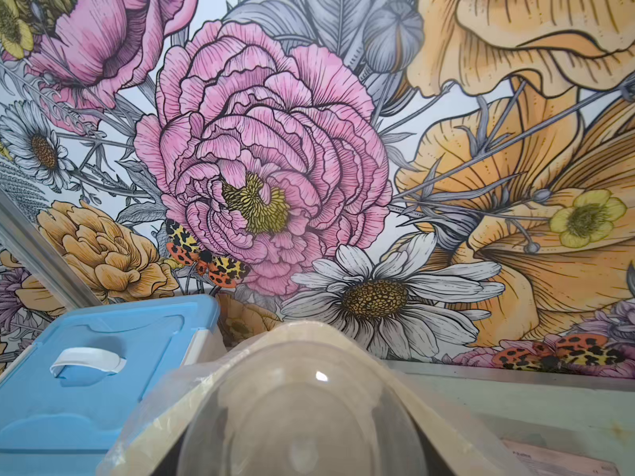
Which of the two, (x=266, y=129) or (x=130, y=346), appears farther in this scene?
(x=130, y=346)

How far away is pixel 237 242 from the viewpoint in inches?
16.04

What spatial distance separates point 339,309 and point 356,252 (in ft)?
0.386

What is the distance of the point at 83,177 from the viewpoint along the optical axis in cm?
38.5

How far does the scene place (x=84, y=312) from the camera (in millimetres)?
435

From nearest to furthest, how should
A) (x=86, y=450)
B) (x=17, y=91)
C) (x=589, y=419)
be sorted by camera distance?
(x=86, y=450) < (x=17, y=91) < (x=589, y=419)

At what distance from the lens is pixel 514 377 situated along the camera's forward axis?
0.437 meters

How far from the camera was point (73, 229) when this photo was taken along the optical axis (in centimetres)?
45.1

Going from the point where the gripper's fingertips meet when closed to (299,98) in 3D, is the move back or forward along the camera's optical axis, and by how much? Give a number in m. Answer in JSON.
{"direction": "forward", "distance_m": 0.195}

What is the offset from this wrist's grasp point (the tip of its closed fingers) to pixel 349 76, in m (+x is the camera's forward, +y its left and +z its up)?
(0.178, -0.036, 0.202)

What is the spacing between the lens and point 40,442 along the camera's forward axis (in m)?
0.269

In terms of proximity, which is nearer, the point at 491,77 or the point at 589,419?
the point at 491,77

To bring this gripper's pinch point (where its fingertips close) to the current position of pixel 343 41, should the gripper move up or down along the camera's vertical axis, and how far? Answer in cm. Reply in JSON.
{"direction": "up", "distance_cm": 22.4}

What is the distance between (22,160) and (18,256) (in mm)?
195

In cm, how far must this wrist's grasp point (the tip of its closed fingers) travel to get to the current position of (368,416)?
2.5

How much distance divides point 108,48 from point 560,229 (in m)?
0.539

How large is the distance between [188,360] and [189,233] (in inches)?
7.17

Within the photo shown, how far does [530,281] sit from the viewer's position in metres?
0.362

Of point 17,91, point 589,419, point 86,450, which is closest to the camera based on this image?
point 86,450

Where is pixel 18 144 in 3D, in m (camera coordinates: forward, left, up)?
(0.367, 0.444, 0.130)

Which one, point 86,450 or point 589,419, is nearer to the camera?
point 86,450

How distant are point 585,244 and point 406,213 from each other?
0.651 feet

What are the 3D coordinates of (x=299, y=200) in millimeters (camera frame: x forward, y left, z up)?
(353, 26, 45)

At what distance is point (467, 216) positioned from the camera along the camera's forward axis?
0.330 metres

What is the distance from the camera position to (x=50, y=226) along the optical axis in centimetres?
45.5

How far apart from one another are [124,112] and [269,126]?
18.8 centimetres

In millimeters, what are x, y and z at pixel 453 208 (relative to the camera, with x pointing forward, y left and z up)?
(327, -159, 32)
